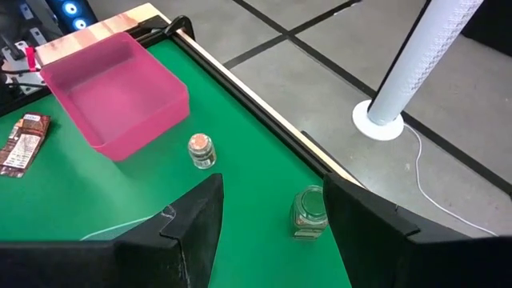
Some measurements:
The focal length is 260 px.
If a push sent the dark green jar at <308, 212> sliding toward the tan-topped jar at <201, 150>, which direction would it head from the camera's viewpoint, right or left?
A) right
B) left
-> B)
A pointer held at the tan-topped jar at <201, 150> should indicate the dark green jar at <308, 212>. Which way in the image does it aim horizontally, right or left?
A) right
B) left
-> A)
